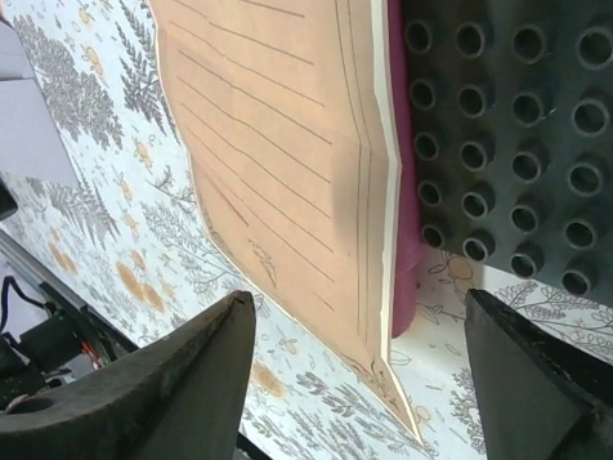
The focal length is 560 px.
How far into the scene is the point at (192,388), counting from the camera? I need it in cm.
9.8
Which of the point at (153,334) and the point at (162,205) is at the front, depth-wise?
point at (162,205)
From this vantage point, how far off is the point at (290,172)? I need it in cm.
19.4
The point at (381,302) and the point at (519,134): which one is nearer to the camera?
point at (519,134)
